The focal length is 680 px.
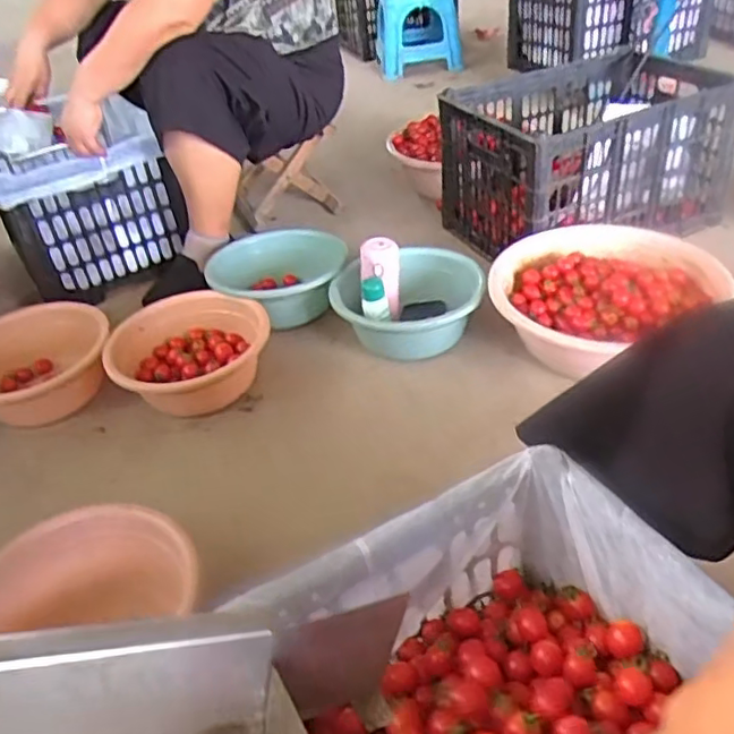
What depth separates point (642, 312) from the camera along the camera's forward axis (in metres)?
1.05

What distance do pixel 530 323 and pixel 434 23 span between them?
70.77 inches

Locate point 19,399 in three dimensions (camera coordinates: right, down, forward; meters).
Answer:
(-0.525, 0.049, 1.027)

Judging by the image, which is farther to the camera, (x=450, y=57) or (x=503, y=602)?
(x=450, y=57)

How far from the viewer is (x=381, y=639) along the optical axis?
0.38m

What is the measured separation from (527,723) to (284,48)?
1.30m

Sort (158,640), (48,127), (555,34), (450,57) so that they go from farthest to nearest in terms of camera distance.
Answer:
1. (450,57)
2. (555,34)
3. (48,127)
4. (158,640)

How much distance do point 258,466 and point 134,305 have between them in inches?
23.32

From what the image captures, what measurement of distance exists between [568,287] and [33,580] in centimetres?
87.2

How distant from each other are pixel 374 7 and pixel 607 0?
107.6 cm

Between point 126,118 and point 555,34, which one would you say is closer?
point 126,118

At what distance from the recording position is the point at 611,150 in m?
1.20

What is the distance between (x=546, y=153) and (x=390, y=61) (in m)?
1.53

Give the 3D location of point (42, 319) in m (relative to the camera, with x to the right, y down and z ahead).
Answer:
(-0.563, -0.082, 1.179)

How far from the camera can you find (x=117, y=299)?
4.544 feet

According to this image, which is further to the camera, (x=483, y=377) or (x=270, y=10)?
(x=270, y=10)

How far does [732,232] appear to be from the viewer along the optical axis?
133.1 cm

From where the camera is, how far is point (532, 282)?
114.2 centimetres

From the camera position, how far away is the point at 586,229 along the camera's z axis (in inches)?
47.76

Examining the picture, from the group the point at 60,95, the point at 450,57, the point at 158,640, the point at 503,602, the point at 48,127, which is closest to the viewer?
the point at 158,640

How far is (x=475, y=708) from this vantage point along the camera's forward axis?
479 millimetres

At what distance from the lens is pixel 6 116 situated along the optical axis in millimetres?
1138

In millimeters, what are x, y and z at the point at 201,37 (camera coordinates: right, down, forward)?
(-307, -609, 1258)
